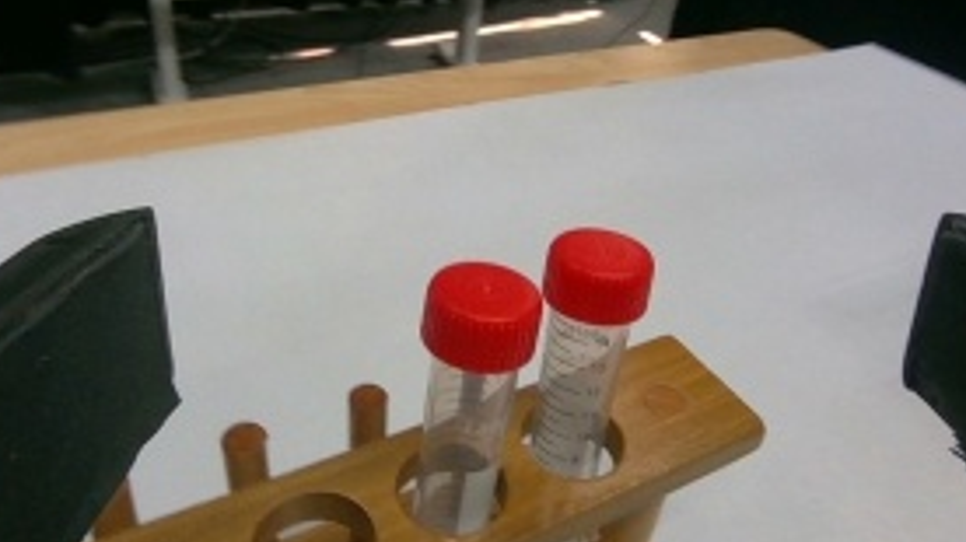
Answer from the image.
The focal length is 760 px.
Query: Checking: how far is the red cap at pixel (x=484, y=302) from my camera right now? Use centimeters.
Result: 13
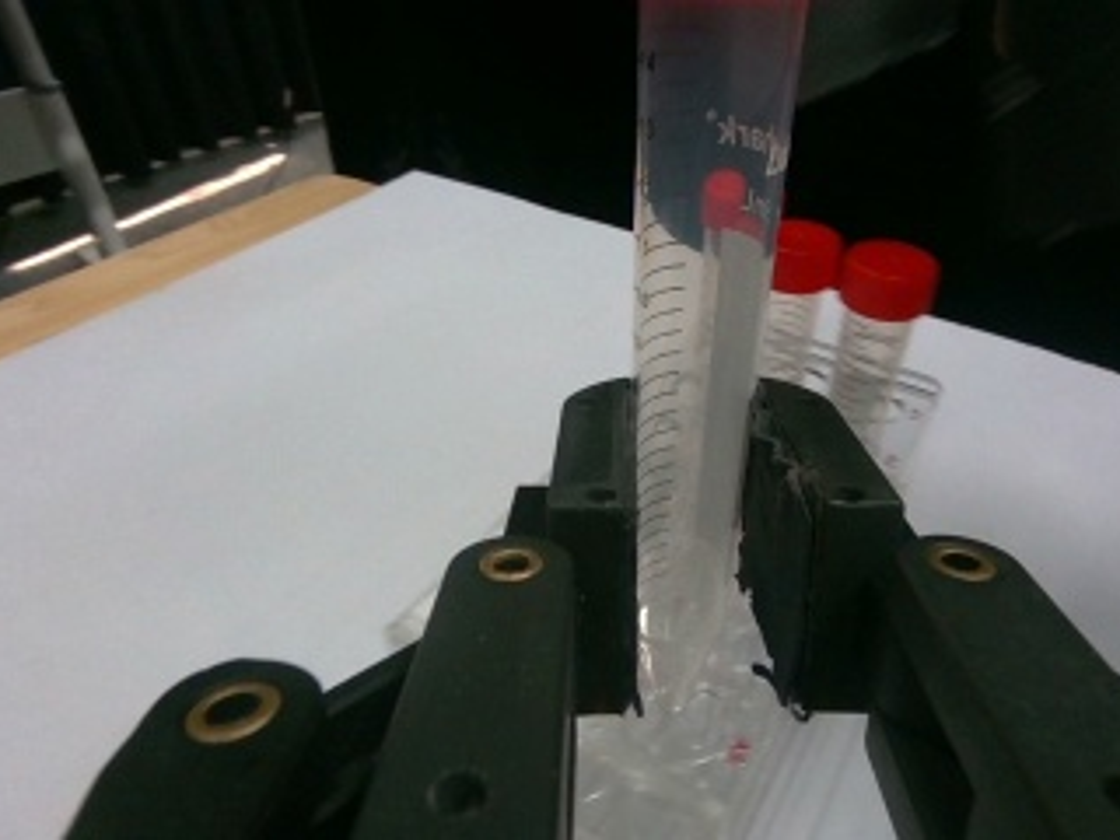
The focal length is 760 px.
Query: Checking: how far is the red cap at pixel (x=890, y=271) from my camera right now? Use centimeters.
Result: 17
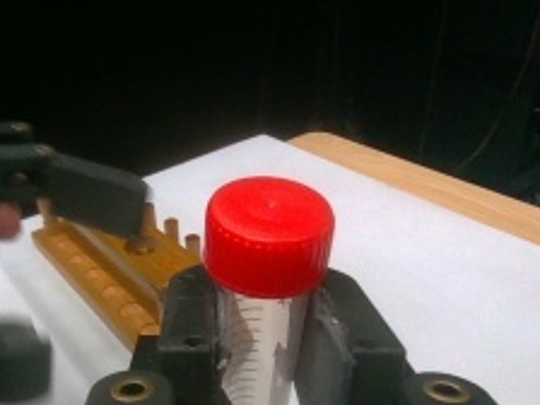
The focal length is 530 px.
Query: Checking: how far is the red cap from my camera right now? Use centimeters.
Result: 7
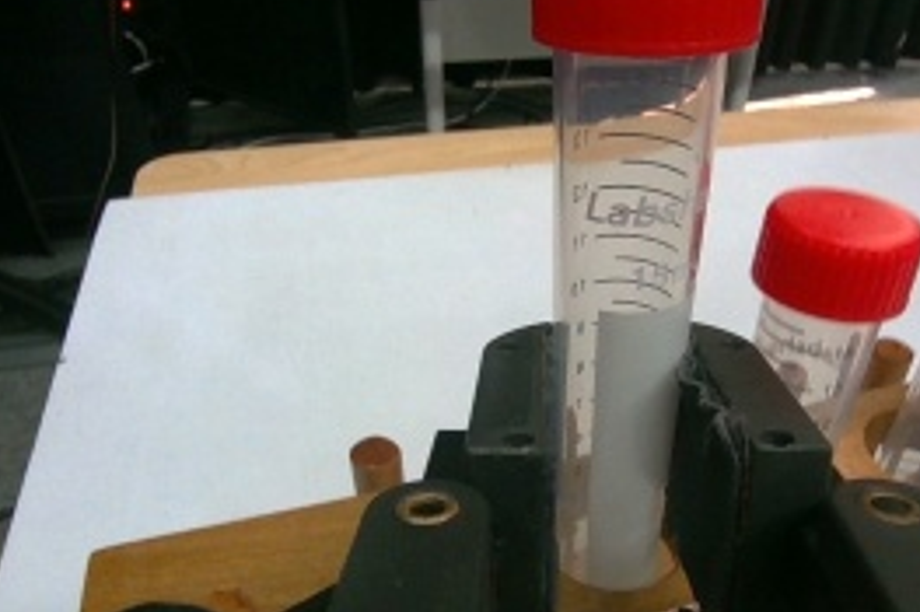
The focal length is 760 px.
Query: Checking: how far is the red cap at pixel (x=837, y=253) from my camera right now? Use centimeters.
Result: 10
